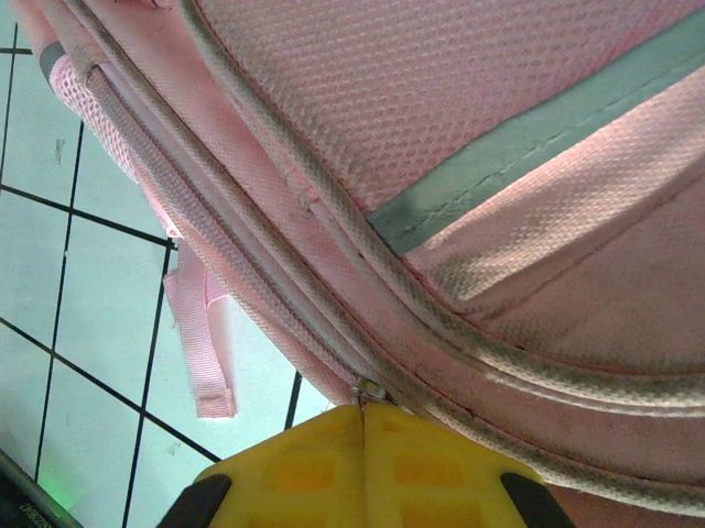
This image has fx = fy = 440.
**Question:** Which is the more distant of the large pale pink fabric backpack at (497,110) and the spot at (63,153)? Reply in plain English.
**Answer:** The spot at (63,153).

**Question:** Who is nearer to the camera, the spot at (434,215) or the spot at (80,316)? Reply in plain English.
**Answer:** the spot at (434,215)

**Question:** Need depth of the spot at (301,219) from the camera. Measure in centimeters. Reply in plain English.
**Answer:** Roughly 10.0 centimetres.

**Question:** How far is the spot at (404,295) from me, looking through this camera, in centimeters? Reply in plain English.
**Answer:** 9.2 centimetres from the camera.

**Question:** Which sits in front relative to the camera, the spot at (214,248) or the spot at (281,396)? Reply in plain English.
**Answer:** The spot at (214,248), by the look of it.

